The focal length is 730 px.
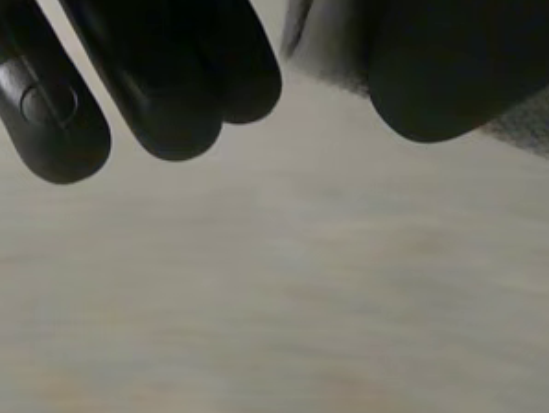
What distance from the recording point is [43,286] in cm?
54.7

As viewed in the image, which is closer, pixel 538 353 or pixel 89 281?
pixel 538 353

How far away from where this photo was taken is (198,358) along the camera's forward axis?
505 mm

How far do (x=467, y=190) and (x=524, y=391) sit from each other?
5.08 inches

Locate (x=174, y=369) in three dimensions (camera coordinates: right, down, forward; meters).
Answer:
(-0.070, 0.113, 0.507)

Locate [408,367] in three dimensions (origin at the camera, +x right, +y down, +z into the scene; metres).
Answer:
(0.084, 0.102, 0.468)

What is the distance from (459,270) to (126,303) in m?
0.235

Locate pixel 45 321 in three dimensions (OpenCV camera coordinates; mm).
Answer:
(-172, 86, 541)

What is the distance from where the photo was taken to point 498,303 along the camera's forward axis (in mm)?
462

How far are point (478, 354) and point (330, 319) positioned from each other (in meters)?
0.095

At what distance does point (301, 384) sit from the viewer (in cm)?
48.3

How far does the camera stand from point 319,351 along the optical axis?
0.484 meters

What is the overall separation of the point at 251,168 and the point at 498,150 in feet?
0.558

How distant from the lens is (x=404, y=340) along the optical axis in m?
0.472

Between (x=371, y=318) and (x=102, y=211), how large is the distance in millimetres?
217

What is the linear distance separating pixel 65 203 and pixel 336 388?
0.813 ft

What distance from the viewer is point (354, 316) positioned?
0.483m

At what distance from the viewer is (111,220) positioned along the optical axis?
54.4cm

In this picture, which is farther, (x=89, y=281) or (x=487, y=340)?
(x=89, y=281)

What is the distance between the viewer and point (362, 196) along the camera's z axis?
1.634 feet
